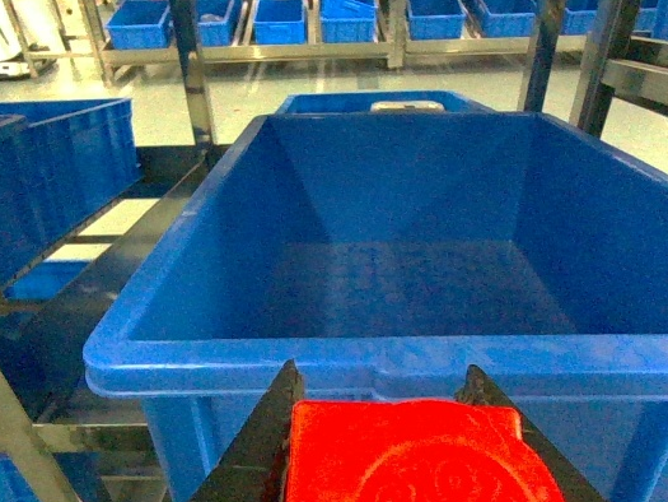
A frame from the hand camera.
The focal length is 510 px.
Looking through the camera, the point at [190, 249] is about 306 mm away.
Relative to the camera, the red block located at [420, 483] sits at a depth of 60 mm.
Relative to the camera, the point at [426, 424] sits at a depth of 67 mm.
The distance from the camera to the point at [529, 63] comes out to 977 mm.
